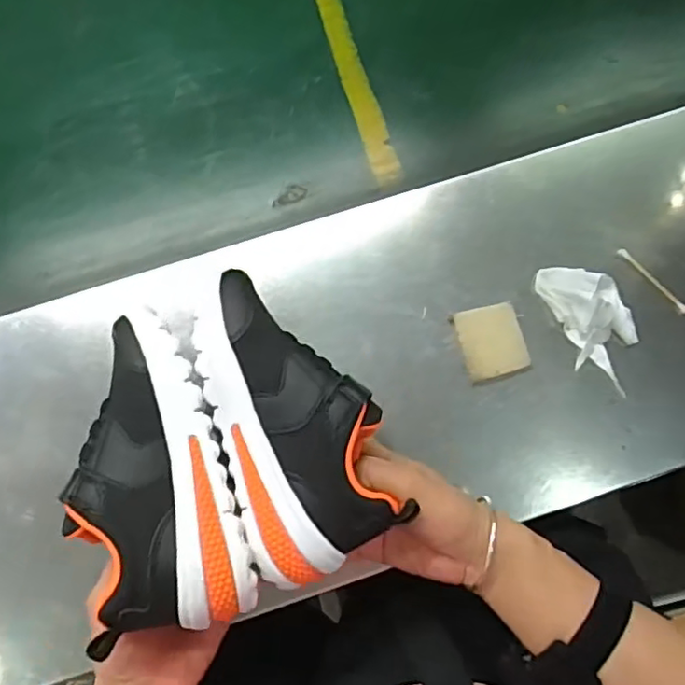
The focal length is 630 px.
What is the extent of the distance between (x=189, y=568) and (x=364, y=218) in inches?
11.54

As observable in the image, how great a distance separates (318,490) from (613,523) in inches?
39.75

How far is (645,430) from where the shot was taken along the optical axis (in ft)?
1.56

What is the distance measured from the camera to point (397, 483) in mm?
399

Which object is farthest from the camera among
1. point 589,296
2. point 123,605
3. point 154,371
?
point 589,296

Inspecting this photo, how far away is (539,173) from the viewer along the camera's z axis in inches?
19.89

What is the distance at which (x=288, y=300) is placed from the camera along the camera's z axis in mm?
489

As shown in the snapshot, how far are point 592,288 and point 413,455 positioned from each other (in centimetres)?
18.2

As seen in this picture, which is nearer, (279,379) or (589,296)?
(279,379)

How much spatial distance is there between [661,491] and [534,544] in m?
0.94

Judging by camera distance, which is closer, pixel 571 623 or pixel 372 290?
pixel 571 623

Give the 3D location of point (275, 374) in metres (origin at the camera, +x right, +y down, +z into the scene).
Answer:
(-0.041, 0.020, 0.386)

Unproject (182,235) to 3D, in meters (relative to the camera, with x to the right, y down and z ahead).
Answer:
(-0.134, -0.089, 0.523)

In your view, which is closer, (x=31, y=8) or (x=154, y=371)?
(x=154, y=371)

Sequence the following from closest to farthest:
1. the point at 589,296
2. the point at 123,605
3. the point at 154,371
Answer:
1. the point at 123,605
2. the point at 154,371
3. the point at 589,296

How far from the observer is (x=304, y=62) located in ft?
1.80

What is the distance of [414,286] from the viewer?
1.603 ft

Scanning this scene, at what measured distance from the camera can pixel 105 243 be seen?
20.76 inches

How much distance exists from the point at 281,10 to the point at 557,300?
35.1 cm

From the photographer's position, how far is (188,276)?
47.2 centimetres

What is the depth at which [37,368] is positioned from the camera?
0.49 m

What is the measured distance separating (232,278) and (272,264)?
8.5 cm

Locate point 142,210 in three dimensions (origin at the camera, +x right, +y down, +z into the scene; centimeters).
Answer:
(-16.9, -11.2, 53.1)
